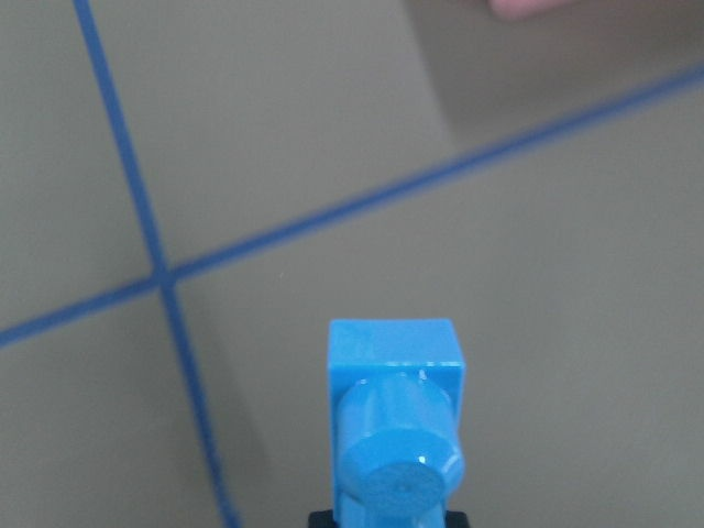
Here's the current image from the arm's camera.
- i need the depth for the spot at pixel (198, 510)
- 29.7 cm
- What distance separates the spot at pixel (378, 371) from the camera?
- 13.8 cm
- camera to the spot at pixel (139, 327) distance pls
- 31.2 cm
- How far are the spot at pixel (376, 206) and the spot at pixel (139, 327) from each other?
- 16.4 cm
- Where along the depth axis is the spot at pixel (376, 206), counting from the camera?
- 32.1 cm
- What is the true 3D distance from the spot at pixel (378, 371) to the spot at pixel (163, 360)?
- 21.2 cm
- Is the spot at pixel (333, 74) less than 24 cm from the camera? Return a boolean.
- False
